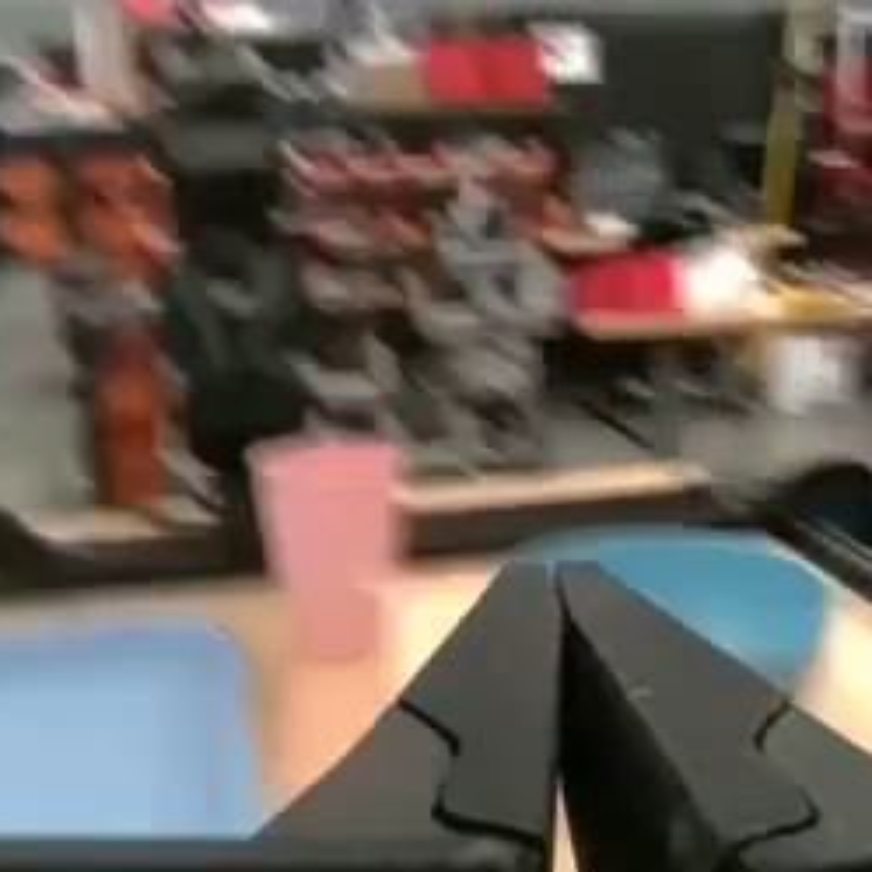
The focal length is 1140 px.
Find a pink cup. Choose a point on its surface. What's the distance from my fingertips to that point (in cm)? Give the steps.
Where the fingertips would meet: at (546, 604), depth ~ 10.9 cm
Pink cup: at (327, 478), depth ~ 63.9 cm
Forward = object depth - fingertip depth = 63.9 - 10.9 = 53.0 cm
Right of the fingertips ~ -7.2 cm
Down from the fingertips ~ 1.9 cm
Straight-line distance = sqrt(forward**2 + right**2 + down**2) = sqrt(53.0**2 + (-7.2)**2 + 1.9**2) = 53.5 cm
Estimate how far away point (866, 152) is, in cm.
476.7
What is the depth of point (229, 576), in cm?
73.7
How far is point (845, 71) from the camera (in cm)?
481.8
